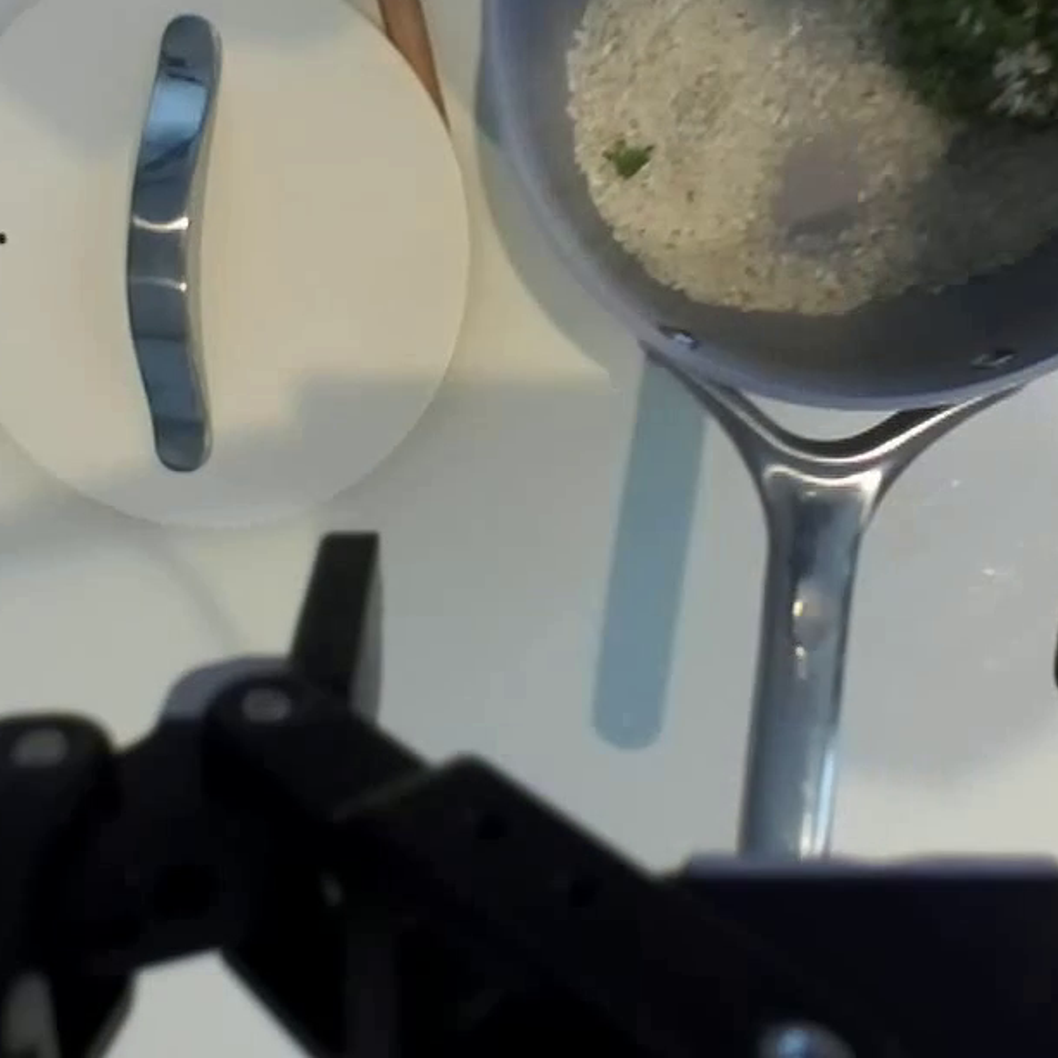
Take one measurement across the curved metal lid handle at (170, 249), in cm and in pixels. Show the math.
Actual span ~ 15.8 cm
Edges: (165, 464), (177, 17)
Span in pixels = sqrt((177 - 165)**2 + (464 - 17)**2) = 447 px
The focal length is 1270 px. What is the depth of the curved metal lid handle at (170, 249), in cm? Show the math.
Distance = focal length * actual span / span in pixels = 1270 * 15.8 / 447 = 44.9 cm
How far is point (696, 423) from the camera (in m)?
0.452
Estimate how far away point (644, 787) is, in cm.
48.1
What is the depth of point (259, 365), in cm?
45.9
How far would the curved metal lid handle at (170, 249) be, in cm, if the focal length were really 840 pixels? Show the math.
Distance = focal length * actual span / span in pixels = 840 * 15.8 / 447 = 29.7 cm
